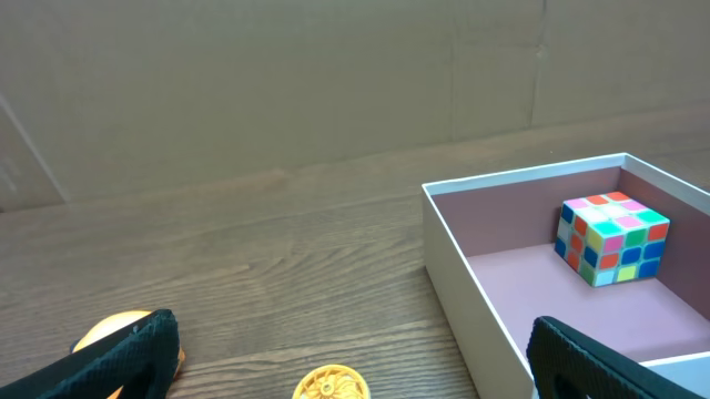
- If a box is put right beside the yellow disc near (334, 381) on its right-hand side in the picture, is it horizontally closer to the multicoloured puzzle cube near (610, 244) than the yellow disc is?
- yes
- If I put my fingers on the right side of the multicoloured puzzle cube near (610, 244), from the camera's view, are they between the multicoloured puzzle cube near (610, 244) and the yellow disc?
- no
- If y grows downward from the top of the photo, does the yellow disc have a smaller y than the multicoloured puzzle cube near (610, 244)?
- no
